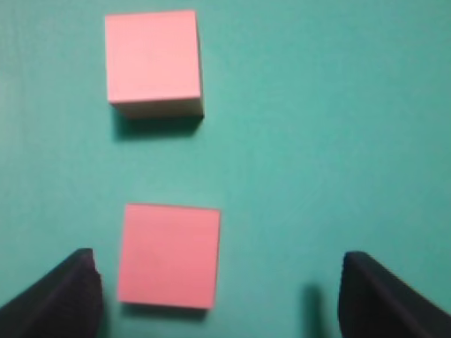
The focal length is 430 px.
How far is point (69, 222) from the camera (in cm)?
16.4
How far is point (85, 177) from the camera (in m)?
0.166
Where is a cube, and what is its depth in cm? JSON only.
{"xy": [169, 247], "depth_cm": 13.3}
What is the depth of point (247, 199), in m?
0.168
